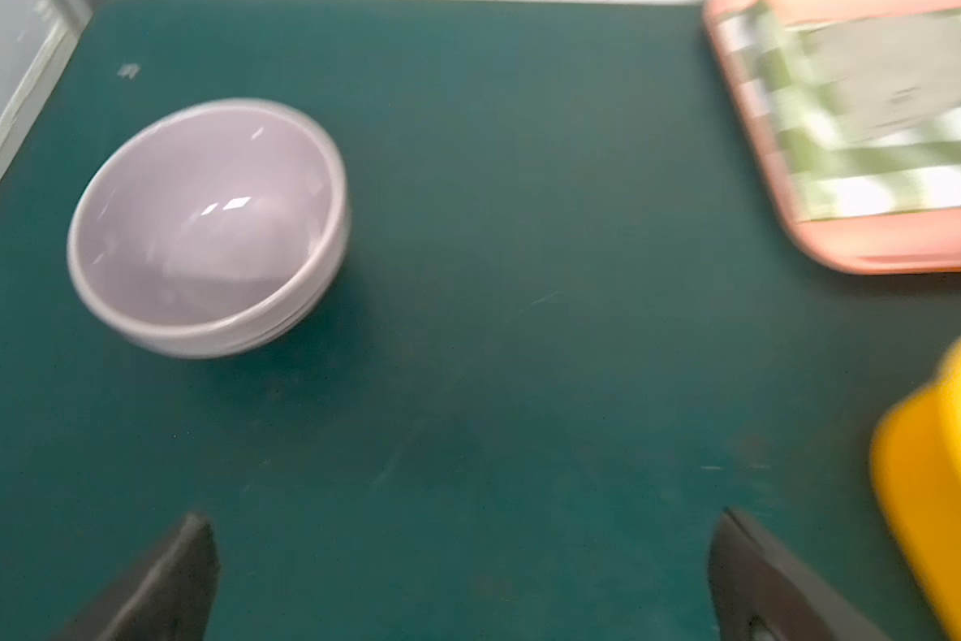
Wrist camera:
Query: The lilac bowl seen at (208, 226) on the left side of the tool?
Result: yes
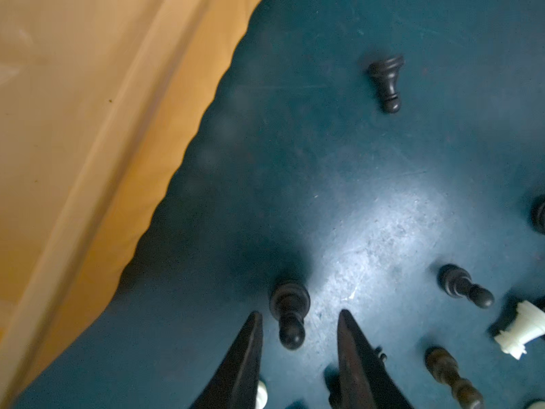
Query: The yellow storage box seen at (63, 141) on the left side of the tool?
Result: yes
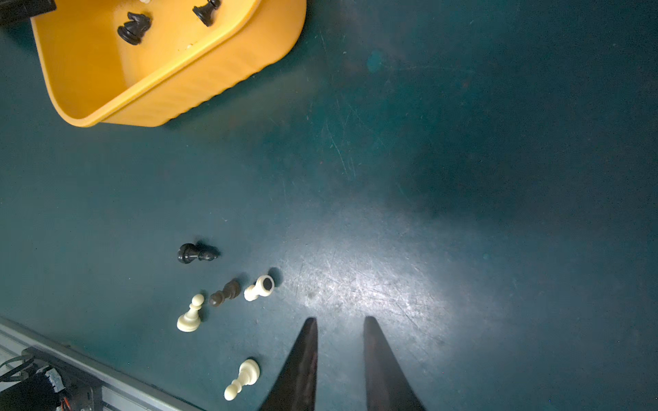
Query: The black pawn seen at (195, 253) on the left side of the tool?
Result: yes
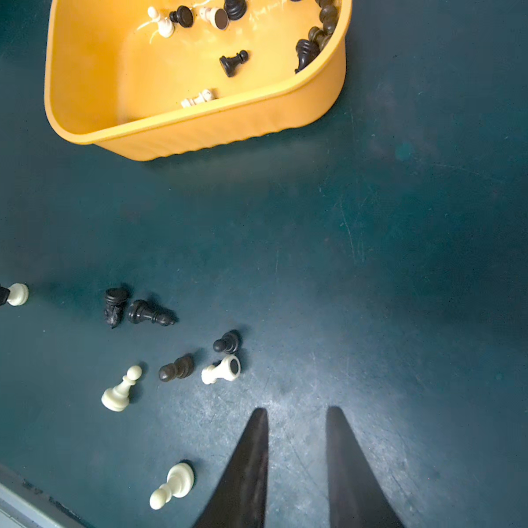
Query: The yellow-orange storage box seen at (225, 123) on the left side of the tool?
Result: yes
